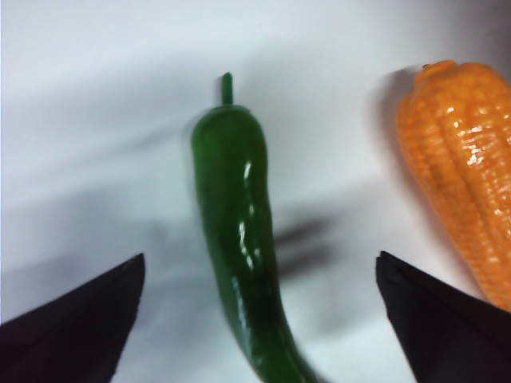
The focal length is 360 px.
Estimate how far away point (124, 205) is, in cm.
17.2
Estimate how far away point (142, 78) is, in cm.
18.0
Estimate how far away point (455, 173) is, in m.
0.147
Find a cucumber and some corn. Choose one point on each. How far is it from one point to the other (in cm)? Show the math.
Cucumber: pixel (240, 231), depth ≈ 14.3 cm
Corn: pixel (463, 167), depth ≈ 14.4 cm
Difference across the image ≈ 9.2 cm
Depth difference = 14.4 − 14.3 = 0.1 cm
Distance = √(difference across the image² + depth difference²) = √(9.2² + 0.1²) = 9.2 cm
